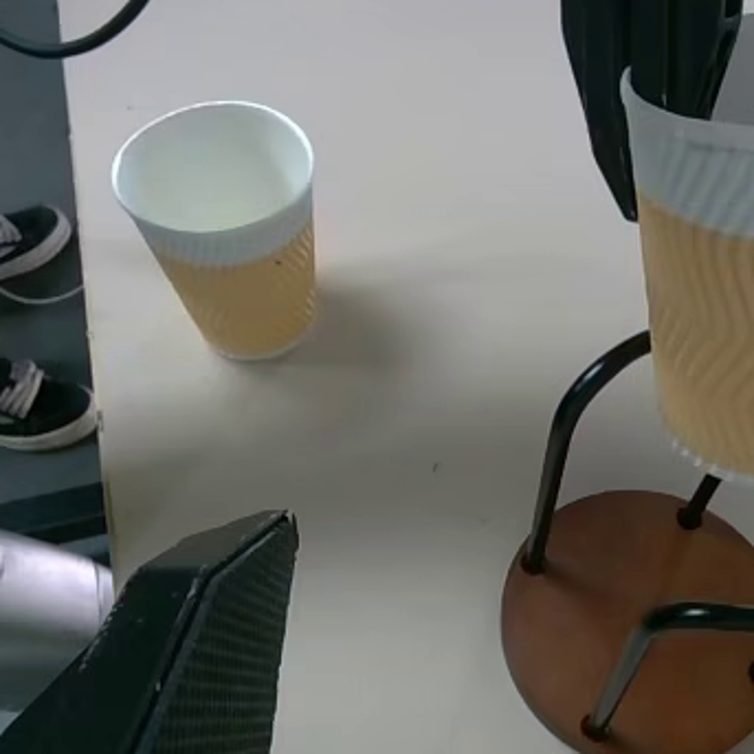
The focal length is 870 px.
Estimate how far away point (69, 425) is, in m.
1.28
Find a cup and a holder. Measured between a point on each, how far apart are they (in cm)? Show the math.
Cup: pixel (209, 181), depth ≈ 34.9 cm
Holder: pixel (625, 568), depth ≈ 32.3 cm
Offset in the image plane ≈ 22.2 cm
Depth offset = 34.9 - 32.3 = 2.6 cm
Distance = sqrt(offset in the image plane^2 + depth offset^2) = sqrt(22.2^2 + 2.6^2) = 22.4 cm
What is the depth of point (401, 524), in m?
0.34
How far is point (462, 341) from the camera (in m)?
0.39
